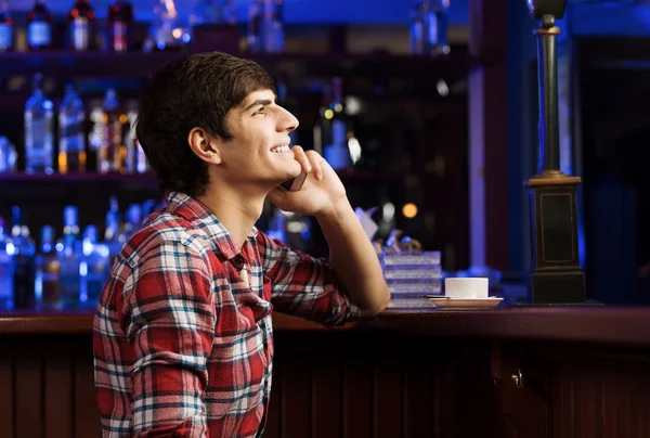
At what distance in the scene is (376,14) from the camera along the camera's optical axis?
184 inches

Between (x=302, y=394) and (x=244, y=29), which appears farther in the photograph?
(x=244, y=29)

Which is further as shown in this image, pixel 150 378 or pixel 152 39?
pixel 152 39

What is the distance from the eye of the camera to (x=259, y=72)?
1.51 metres

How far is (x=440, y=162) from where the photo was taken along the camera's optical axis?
451 cm

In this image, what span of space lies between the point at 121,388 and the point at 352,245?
0.52m

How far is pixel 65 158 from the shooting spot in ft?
12.1

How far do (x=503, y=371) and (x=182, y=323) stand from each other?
62 centimetres

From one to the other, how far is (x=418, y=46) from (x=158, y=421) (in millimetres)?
2835

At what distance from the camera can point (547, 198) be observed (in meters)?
1.90

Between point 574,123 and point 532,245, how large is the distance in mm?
2208

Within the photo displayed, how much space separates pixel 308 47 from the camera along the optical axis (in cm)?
478

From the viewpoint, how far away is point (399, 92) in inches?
163

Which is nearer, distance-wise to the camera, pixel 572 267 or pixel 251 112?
pixel 251 112

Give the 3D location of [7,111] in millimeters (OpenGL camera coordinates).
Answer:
(-1371, 465, -4094)

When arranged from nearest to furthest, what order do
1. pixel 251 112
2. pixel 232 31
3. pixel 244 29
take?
pixel 251 112
pixel 232 31
pixel 244 29

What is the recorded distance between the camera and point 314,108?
4.22 metres

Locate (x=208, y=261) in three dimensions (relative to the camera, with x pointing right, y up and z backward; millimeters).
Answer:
(-166, -61, -1352)

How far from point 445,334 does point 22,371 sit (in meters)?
0.88

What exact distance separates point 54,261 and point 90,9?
1.00 m

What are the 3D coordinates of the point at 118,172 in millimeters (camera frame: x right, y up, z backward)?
(-780, 174, -3586)

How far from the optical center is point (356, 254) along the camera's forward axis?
1.69 meters

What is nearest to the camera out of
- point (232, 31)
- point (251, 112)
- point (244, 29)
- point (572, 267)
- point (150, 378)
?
point (150, 378)
